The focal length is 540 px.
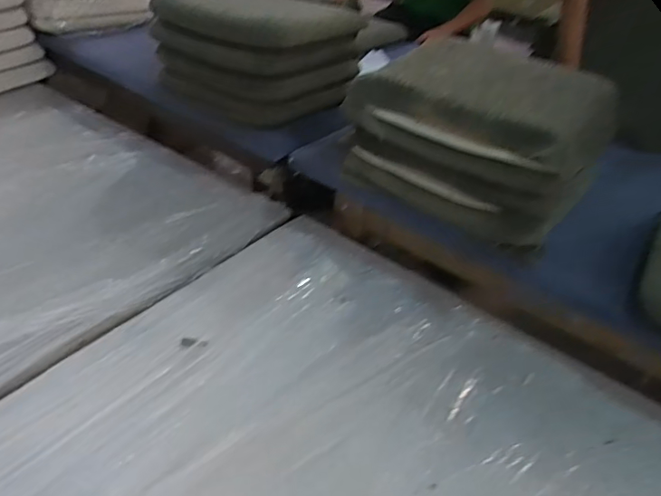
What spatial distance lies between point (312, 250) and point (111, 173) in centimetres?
58.3

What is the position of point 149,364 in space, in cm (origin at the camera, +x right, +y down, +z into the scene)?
(-30.6, 19.7, 90.9)

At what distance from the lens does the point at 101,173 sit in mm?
1369

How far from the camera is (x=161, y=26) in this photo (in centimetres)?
136.0

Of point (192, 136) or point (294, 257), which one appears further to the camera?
point (192, 136)

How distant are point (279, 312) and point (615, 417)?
2.054ft

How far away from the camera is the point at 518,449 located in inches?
33.44

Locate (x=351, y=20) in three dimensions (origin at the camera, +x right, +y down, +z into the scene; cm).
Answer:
(5.1, -54.2, 127.8)

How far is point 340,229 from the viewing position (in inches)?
52.86

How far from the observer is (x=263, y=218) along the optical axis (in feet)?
4.195

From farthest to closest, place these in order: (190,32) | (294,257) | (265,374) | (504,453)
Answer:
1. (190,32)
2. (294,257)
3. (265,374)
4. (504,453)

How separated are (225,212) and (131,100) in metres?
1.512

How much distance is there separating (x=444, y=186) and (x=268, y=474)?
0.616m

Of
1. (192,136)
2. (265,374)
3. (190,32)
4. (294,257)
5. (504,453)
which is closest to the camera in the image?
(504,453)

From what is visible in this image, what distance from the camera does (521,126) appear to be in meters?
0.912

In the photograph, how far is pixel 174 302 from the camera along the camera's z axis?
1024 millimetres

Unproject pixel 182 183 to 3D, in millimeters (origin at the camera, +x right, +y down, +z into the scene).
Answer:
(-377, -165, 1368)

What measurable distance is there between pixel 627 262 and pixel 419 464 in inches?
23.29

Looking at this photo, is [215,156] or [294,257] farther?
[215,156]

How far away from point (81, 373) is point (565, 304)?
97.5 cm

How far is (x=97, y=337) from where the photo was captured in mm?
957

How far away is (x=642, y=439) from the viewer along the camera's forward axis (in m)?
0.893

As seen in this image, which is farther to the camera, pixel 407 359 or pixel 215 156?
pixel 215 156
